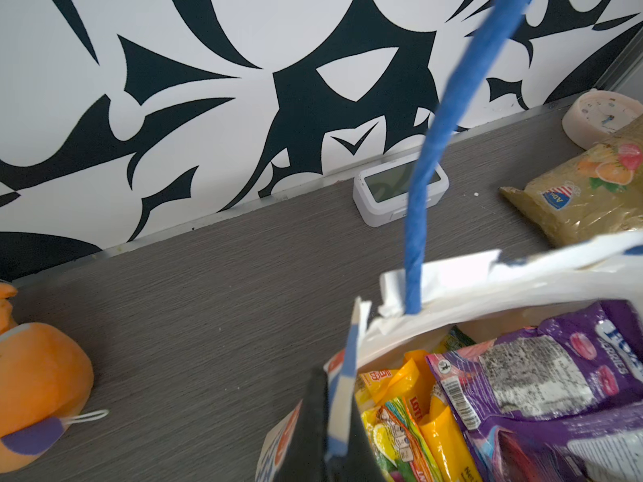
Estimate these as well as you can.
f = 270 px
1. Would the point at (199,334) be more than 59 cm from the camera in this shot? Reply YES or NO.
NO.
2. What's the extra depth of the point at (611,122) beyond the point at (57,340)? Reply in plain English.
Close to 18.9 cm.
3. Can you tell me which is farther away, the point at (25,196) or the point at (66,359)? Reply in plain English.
The more distant is the point at (25,196).
